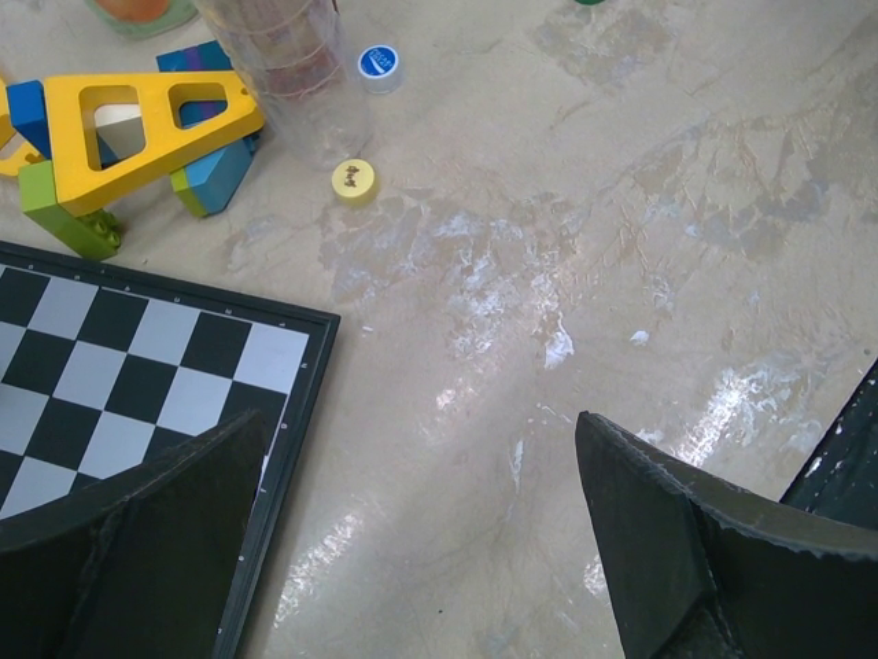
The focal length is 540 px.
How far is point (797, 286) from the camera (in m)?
0.310
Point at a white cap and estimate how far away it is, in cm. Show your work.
Location: (379, 65)
Opposite edges: (380, 45), (380, 92)
Apparent size = 92 - 45 = 47 px
Physical size ≈ 3.2 cm
Depth = focal length × physical size / apparent size = 540 × 3.2 / 47 = 36.8 cm
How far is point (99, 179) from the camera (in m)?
0.308
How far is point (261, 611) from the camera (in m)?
0.286
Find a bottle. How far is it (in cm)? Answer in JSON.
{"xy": [135, 24], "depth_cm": 39.9}
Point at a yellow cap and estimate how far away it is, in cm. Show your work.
Location: (354, 179)
Opposite edges: (355, 159), (355, 205)
Apparent size = 205 - 159 = 46 px
Physical size ≈ 3.1 cm
Depth = focal length × physical size / apparent size = 540 × 3.1 / 46 = 36.4 cm
